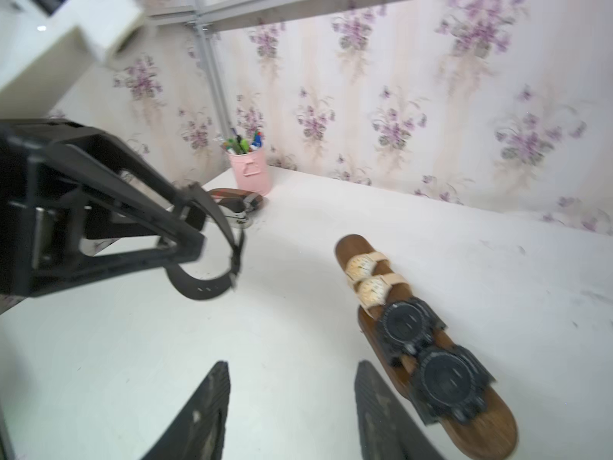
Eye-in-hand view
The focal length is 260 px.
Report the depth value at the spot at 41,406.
The camera is 31.8 centimeters from the spot at 41,406.
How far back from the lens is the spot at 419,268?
Around 44.6 centimeters.
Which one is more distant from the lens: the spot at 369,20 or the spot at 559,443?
I think the spot at 369,20.
